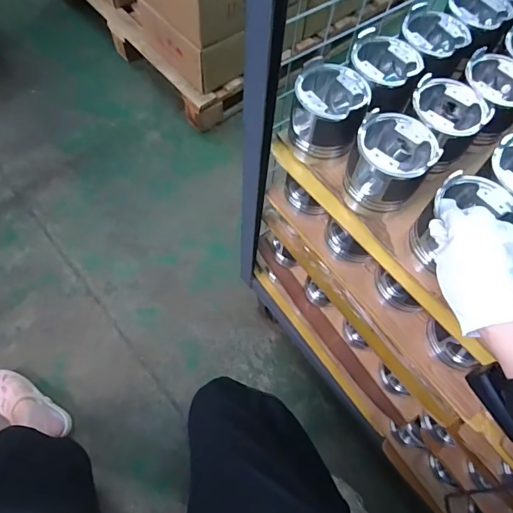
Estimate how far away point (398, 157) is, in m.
0.50
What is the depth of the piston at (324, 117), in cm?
58.0
